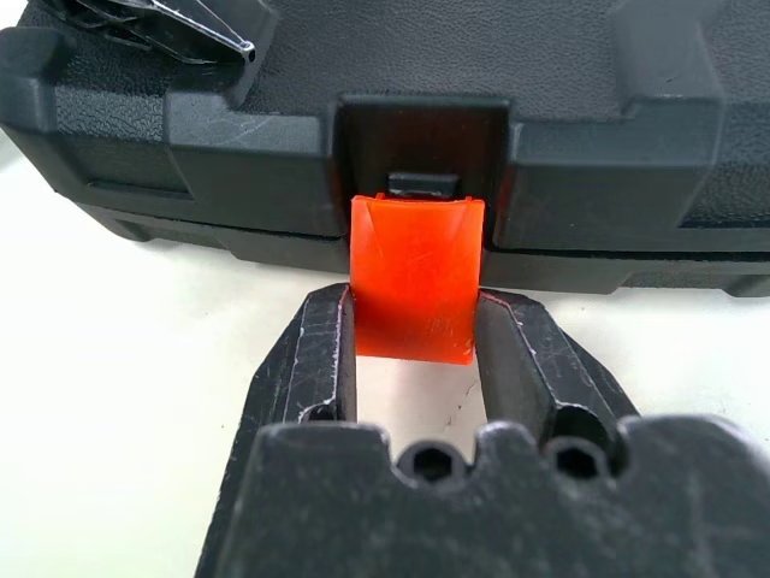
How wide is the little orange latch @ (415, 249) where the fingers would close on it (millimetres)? 27 mm
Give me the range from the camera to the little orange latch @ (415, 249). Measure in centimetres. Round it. 10 cm
